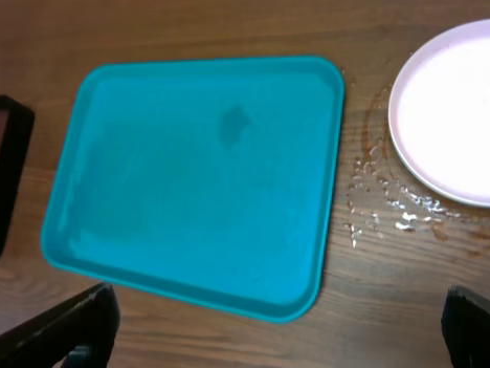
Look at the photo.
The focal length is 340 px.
Question: What side-to-side motion aligns the claw with the large turquoise rectangular plastic tray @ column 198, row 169?
A: left 10.5 cm
B: right 10.5 cm
Answer: A: left 10.5 cm

Question: please estimate depth for the large turquoise rectangular plastic tray
A: 69.4 cm
B: 43.6 cm
Answer: B: 43.6 cm

